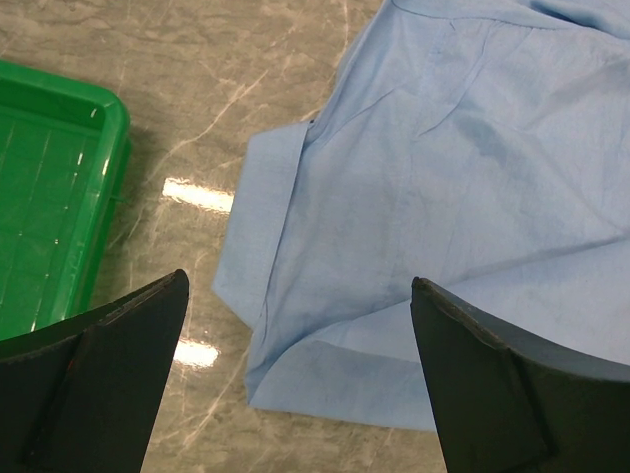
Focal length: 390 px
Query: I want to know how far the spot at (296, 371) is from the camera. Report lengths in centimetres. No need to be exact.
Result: 30 centimetres
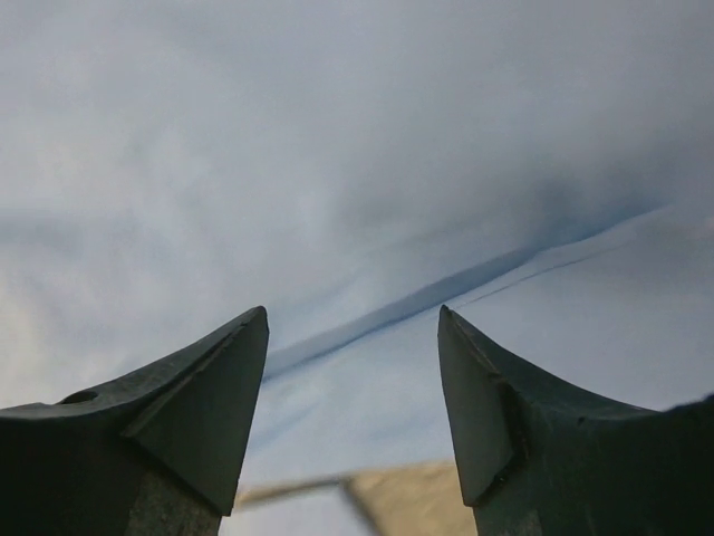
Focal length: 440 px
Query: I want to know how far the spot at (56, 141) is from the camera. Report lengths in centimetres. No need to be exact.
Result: 22 centimetres
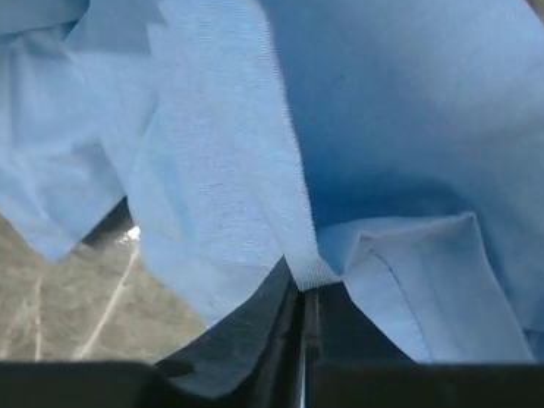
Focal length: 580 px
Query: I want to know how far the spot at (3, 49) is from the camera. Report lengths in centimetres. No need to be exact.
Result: 26 centimetres
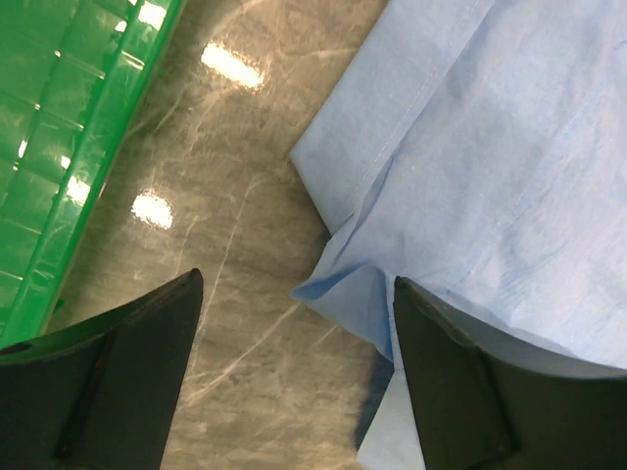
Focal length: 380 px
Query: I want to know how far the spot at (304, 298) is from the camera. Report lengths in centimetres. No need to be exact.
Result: 21 centimetres
